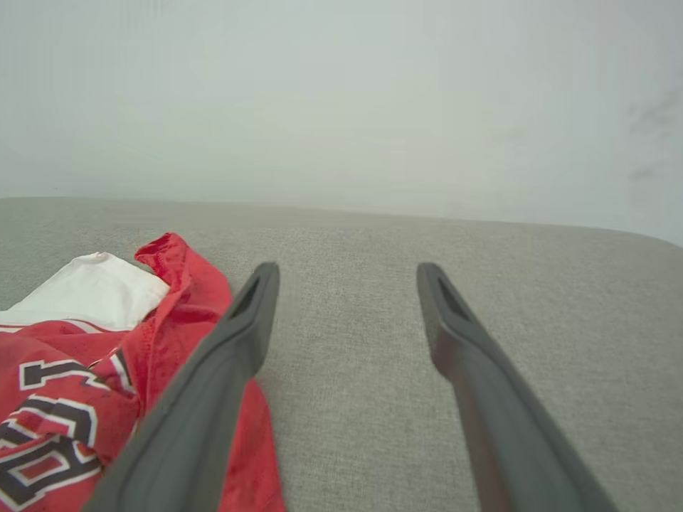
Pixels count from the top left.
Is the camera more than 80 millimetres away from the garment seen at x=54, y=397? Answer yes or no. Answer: Yes.
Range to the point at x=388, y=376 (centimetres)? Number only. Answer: 24.4
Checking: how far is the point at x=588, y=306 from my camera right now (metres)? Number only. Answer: 0.299
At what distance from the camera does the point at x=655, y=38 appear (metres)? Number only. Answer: 0.422
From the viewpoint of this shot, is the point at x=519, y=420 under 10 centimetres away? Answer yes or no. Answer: Yes.
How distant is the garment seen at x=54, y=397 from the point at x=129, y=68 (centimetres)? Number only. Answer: 60.1
